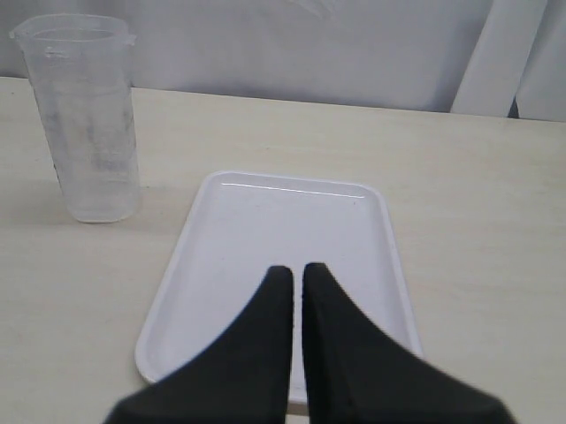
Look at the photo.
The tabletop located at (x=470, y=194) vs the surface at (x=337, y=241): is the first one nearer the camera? no
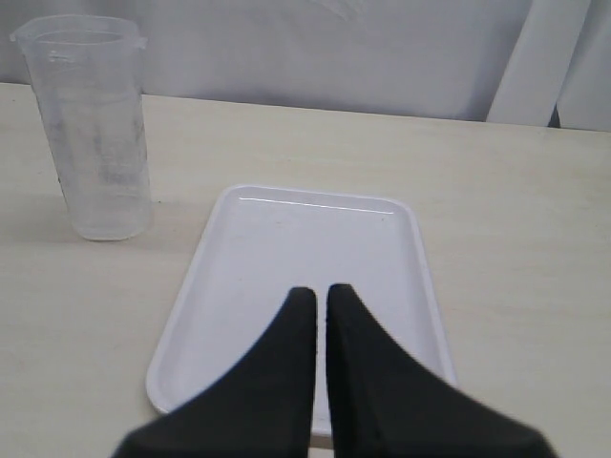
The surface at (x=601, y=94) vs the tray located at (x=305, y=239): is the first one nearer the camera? no
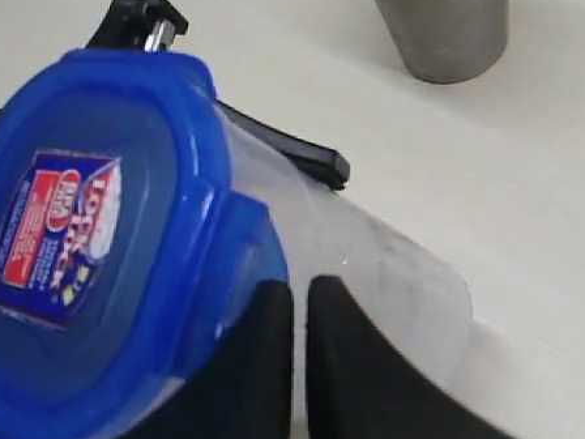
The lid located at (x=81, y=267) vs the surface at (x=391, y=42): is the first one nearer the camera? yes
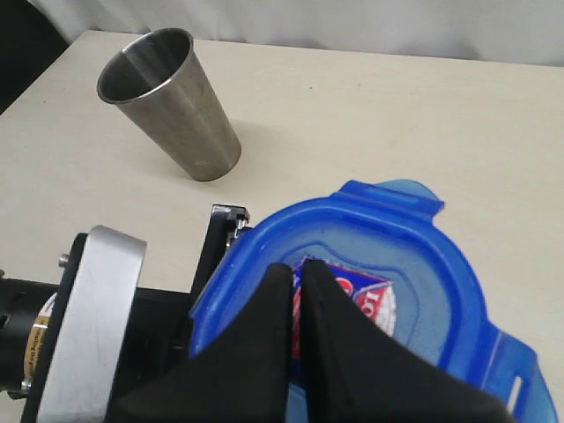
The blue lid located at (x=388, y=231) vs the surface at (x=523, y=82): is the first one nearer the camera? yes
